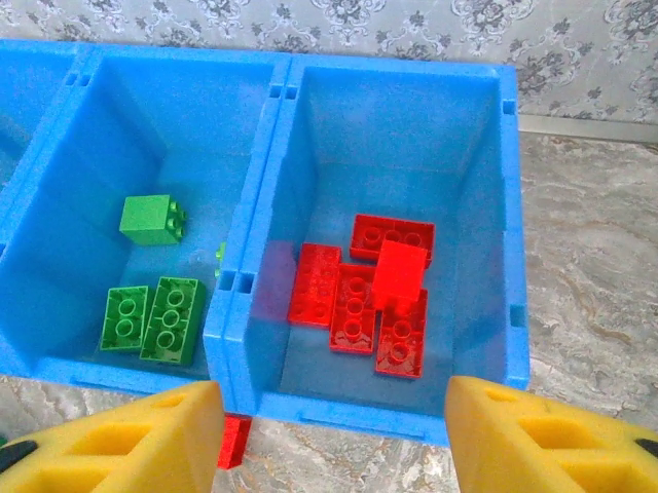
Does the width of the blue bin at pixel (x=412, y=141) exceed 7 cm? Yep
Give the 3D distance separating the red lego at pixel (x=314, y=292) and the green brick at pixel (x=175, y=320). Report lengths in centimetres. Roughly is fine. 11 cm
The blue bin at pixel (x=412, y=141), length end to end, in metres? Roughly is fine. 0.24 m
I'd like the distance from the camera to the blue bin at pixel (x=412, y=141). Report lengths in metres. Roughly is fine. 0.33 m
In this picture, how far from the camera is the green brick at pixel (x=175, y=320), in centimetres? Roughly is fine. 31 cm
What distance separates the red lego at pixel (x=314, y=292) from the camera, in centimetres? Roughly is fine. 31 cm
